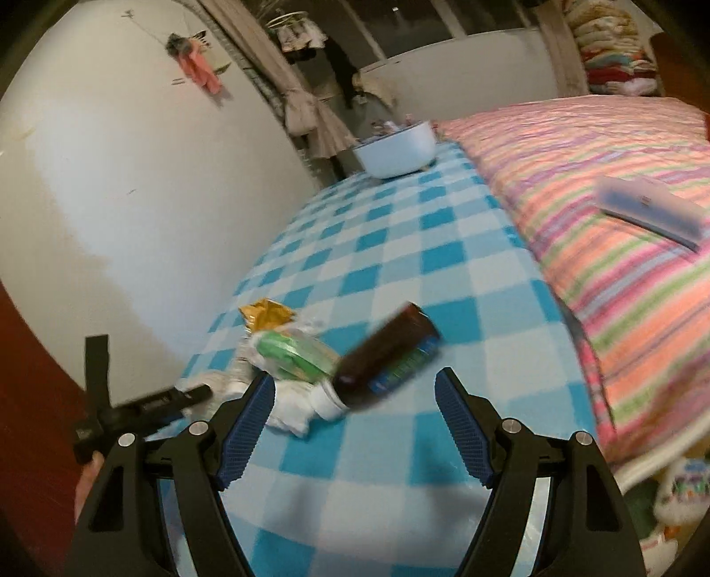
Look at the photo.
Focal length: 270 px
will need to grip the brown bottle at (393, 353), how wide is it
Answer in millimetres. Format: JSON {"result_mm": 45}
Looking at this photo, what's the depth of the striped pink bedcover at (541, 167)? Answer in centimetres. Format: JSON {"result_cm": 36.3}
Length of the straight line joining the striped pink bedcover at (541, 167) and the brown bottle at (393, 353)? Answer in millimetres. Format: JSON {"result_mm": 449}
